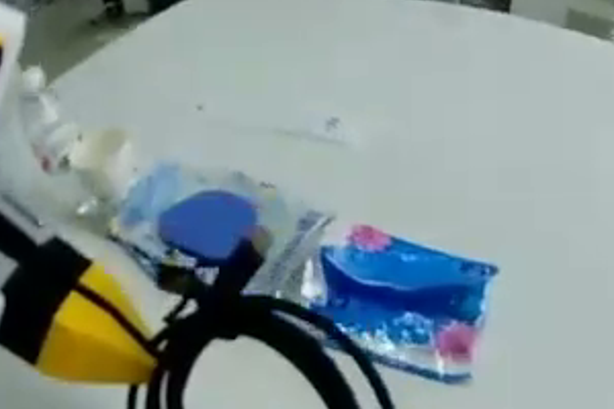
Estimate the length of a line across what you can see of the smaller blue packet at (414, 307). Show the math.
True size ≈ 13.9 cm
Edges: (302, 272), (482, 328)
Size in pixels = √((482 − 302)² + (328 − 272)²) = 189 px
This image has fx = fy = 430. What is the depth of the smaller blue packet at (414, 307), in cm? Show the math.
Distance from the camera = focal length × true size ÷ size in pixels = 430 × 13.9 ÷ 189 = 31.6 cm
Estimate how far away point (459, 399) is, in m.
0.28
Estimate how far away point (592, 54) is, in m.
0.66
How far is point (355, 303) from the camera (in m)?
0.32
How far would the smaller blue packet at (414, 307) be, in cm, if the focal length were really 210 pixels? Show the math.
Distance from the camera = focal length × true size ÷ size in pixels = 210 × 13.9 ÷ 189 = 15.4 cm
